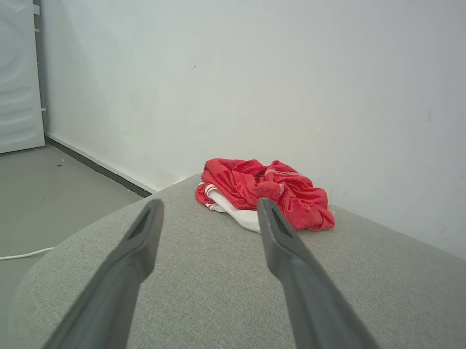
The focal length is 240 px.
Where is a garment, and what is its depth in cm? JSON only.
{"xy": [306, 205], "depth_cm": 37.4}
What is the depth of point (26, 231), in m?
0.81
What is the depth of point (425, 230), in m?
0.57
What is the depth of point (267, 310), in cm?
25.1
